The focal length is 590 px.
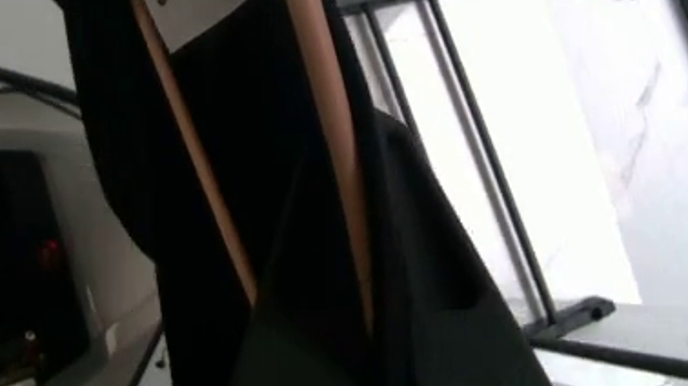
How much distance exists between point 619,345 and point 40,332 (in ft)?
3.338

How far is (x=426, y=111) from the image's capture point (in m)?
1.122

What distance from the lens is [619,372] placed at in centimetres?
117.7

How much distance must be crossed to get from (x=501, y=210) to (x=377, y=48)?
38.5 centimetres

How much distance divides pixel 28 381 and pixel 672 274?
1169 mm

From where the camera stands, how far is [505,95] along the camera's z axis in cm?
117.3

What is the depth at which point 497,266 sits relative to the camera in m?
1.135

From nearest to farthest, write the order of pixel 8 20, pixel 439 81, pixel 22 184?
1. pixel 22 184
2. pixel 8 20
3. pixel 439 81

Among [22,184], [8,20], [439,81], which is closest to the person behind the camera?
[22,184]

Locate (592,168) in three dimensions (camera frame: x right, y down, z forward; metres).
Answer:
(0.494, -0.052, 1.209)

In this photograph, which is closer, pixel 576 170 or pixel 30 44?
pixel 30 44

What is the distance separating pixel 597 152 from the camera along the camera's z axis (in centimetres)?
121.6

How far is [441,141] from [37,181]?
70.2cm

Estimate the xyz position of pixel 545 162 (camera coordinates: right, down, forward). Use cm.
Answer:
(39.2, -6.2, 118.1)

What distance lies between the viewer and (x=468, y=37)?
1164mm

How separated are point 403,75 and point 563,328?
54.6cm

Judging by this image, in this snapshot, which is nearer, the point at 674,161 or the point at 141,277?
the point at 141,277

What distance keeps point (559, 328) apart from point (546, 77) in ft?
1.598

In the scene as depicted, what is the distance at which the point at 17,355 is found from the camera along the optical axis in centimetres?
75.8

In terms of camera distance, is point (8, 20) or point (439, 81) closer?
point (8, 20)

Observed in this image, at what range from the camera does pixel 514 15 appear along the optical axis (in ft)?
3.933

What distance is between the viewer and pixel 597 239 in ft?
3.919

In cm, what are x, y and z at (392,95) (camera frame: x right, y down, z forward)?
(8.8, -18.4, 109.4)
